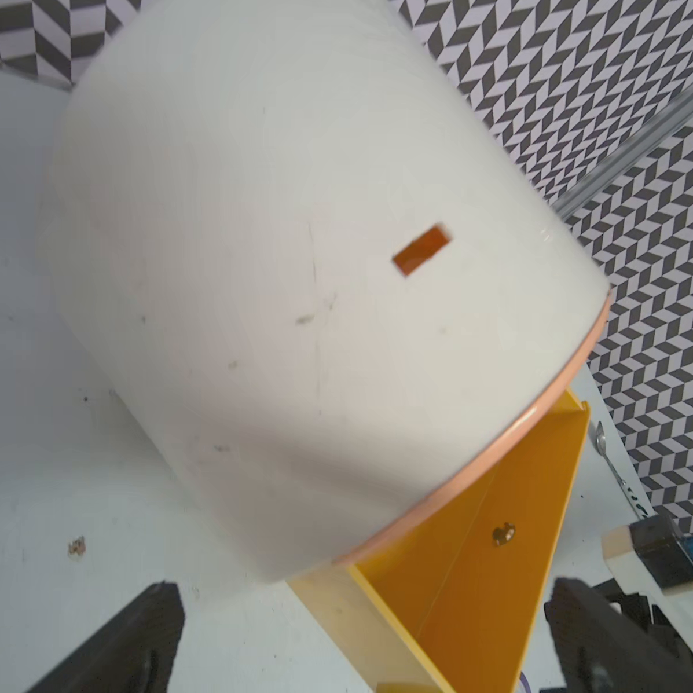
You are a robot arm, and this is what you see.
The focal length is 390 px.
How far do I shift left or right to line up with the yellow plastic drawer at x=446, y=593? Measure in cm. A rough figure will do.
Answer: That's 6 cm right.
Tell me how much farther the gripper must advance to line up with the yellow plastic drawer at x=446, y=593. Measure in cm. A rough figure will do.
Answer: About 9 cm, forward only.
